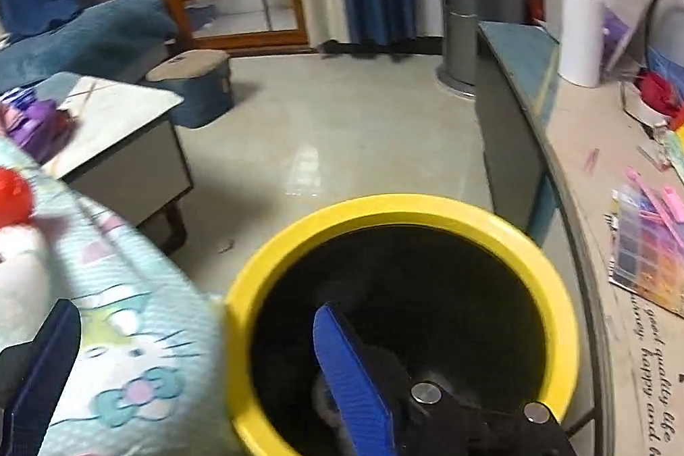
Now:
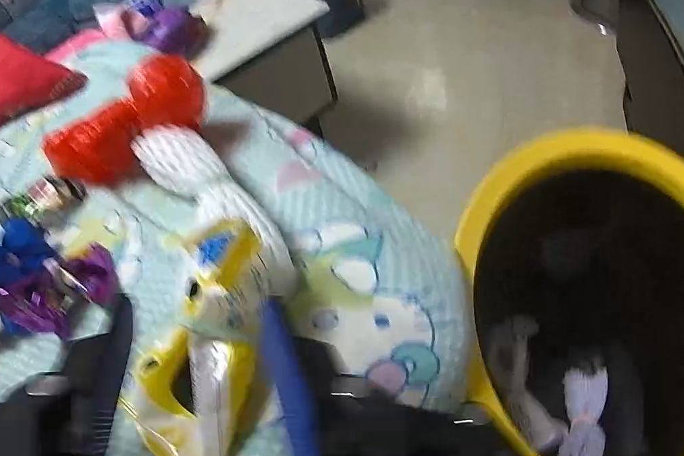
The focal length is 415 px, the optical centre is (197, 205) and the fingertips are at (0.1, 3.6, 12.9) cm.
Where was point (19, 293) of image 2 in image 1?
out of view
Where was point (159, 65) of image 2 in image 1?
out of view
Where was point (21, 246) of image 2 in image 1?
out of view
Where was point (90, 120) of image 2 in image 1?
out of view
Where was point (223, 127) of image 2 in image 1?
[51, 218]
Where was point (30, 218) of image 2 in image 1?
out of view
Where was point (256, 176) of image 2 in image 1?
[69, 255]
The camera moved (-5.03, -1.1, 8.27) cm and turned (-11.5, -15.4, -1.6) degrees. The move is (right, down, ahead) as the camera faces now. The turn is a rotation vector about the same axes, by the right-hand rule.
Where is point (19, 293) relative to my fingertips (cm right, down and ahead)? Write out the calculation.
Same point in image 1: out of view, so can't triangulate
Depth ≈ 22.1 cm
Right of the camera ≈ -10.3 cm
Down from the camera ≈ 5.1 cm
From the fingertips = (right, down, depth) - fingertips = (-10.3, 5.1, 22.1) - (0.1, 3.6, 12.9) = (-10.4, 1.5, 9.2) cm
Between the fingers? no
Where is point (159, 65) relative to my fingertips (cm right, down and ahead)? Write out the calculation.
Same point in image 1: out of view, so can't triangulate
Depth ≈ 25.7 cm
Right of the camera ≈ -2.4 cm
Down from the camera ≈ -9.0 cm
From the fingertips = (right, down, depth) - fingertips = (-2.4, -9.0, 25.7) - (0.1, 3.6, 12.9) = (-2.5, -12.6, 12.8) cm
Between the fingers? no
